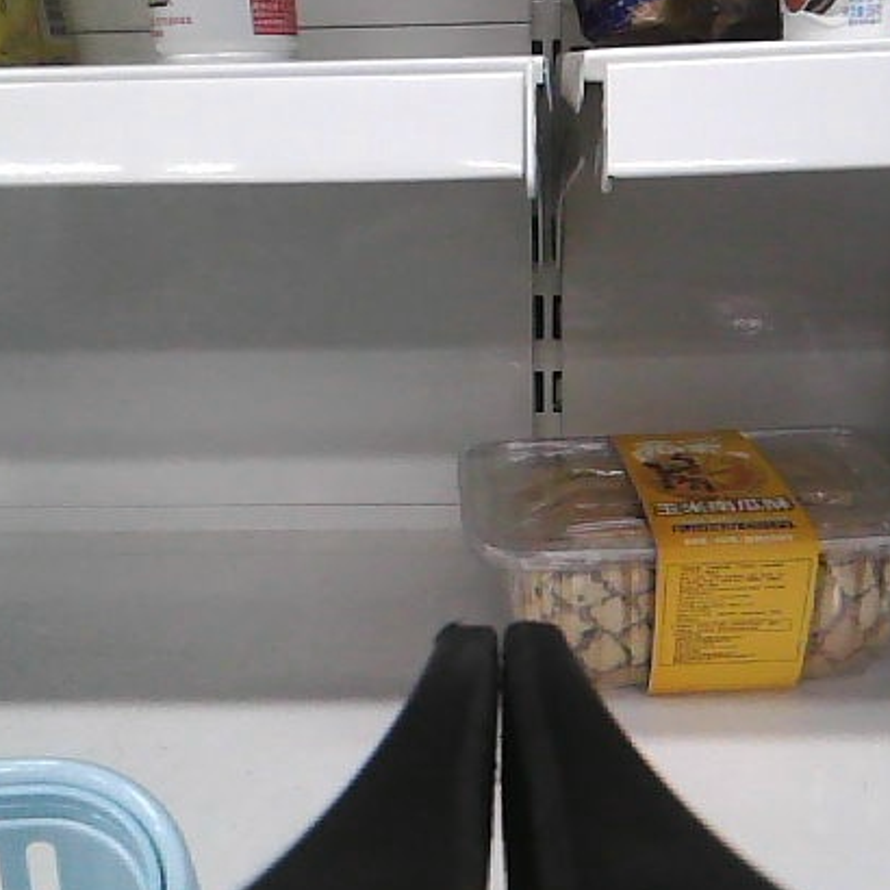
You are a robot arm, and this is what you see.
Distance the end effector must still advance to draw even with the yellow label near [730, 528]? About 33 cm.
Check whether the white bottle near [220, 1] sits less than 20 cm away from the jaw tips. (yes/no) No.
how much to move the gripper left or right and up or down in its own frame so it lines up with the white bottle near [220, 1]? Left: 9 cm, up: 8 cm.
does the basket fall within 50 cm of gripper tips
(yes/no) Yes.
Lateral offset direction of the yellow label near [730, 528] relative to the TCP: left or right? Right.
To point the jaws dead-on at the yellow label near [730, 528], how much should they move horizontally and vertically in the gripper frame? Right: 11 cm, down: 14 cm.
